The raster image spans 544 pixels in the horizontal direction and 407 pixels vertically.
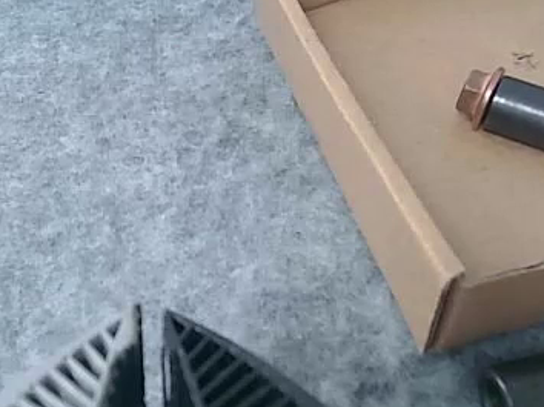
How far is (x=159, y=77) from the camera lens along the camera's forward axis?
284 mm

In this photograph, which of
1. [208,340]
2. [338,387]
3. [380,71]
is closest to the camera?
[208,340]

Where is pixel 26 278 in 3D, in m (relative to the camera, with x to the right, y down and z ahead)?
(-0.086, 0.026, 0.237)

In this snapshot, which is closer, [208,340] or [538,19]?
[208,340]

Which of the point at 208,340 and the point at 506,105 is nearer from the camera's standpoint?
the point at 208,340

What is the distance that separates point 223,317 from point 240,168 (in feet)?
0.195

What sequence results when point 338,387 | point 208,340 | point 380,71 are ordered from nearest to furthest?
point 208,340, point 338,387, point 380,71

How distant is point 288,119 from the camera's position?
267 mm

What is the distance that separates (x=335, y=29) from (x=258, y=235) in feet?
0.371

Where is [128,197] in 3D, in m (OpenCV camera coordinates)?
(-0.053, -0.002, 0.252)

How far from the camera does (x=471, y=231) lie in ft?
0.799

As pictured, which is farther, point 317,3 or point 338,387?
point 317,3

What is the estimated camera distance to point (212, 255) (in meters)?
0.237

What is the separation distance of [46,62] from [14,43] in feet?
0.074

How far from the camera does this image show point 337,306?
0.225 m

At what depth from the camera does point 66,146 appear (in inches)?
10.52

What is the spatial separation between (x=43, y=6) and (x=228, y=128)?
0.394ft

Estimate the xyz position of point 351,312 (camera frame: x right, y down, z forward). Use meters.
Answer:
(0.025, 0.035, 0.224)

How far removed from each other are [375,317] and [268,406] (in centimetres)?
12.2

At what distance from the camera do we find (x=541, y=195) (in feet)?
0.822

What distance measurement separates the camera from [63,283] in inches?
9.27

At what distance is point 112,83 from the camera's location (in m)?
0.284

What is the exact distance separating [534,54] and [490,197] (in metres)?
0.074
